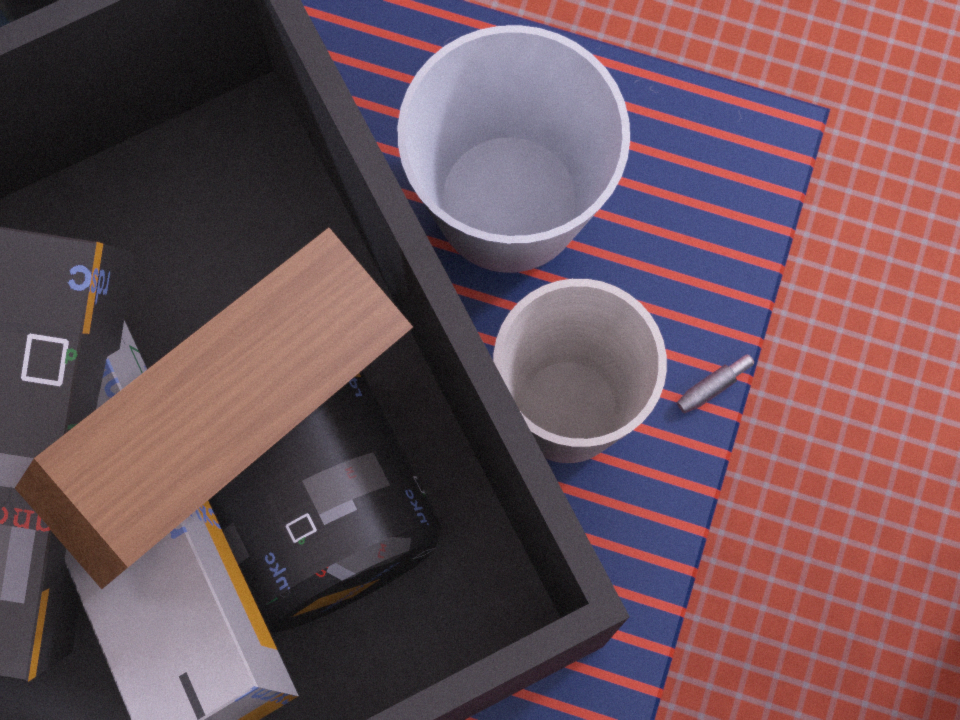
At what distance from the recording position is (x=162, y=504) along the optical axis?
569 mm

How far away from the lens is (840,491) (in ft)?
4.723

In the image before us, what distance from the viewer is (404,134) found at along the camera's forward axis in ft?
2.239

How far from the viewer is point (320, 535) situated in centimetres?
64.0

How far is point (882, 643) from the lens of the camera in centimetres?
140.9

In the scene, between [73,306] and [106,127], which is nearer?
[73,306]

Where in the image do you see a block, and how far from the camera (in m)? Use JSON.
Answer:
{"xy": [210, 407], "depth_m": 0.583}

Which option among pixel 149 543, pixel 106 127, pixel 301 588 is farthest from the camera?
pixel 106 127

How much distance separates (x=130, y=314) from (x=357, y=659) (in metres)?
0.176

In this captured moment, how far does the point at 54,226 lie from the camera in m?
0.756

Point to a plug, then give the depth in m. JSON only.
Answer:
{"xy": [713, 384], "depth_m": 0.734}

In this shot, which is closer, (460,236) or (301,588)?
(301,588)

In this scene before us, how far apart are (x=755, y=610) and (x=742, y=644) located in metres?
0.030

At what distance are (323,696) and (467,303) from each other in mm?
176

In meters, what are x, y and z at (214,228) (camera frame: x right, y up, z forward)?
(-0.115, 0.057, 0.756)

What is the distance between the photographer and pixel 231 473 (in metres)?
0.580

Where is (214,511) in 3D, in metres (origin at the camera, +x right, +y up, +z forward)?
(-0.100, -0.057, 0.659)

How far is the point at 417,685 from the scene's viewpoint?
27.90 inches

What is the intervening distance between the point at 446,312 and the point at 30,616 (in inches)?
7.05
